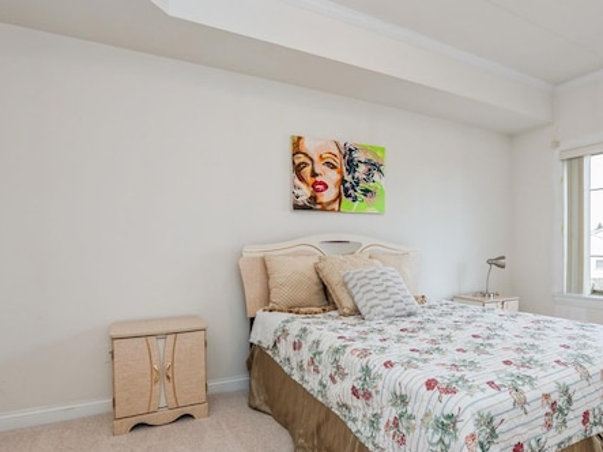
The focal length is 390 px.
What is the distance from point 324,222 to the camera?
337cm

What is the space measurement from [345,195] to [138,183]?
1.58 metres

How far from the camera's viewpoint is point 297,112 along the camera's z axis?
3.29 meters

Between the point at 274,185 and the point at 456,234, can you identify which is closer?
the point at 274,185

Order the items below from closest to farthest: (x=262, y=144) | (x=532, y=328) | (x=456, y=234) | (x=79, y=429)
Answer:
(x=532, y=328) → (x=79, y=429) → (x=262, y=144) → (x=456, y=234)

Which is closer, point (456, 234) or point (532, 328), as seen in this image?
point (532, 328)

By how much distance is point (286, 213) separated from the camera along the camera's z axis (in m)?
3.23

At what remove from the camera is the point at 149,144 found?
112 inches

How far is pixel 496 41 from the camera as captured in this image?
3.10 m

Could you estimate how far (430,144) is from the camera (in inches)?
154

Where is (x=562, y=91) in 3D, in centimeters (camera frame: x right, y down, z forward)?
(264, -135, 379)

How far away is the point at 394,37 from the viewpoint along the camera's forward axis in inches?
119

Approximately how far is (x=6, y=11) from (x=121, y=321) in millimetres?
1890

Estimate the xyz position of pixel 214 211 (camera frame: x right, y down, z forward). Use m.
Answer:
(-0.62, -0.10, 3.01)

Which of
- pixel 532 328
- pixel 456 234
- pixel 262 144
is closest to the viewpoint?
pixel 532 328

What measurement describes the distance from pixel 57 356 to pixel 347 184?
238cm

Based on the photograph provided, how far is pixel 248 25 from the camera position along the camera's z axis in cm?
256

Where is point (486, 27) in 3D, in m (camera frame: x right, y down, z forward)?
(1.40, -1.49, 2.92)

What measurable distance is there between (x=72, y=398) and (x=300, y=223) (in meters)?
1.92

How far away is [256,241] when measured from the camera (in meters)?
3.12

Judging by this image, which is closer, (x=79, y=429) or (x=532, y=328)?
(x=532, y=328)

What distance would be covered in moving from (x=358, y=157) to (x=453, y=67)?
109 centimetres

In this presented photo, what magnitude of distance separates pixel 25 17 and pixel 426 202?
3.27m
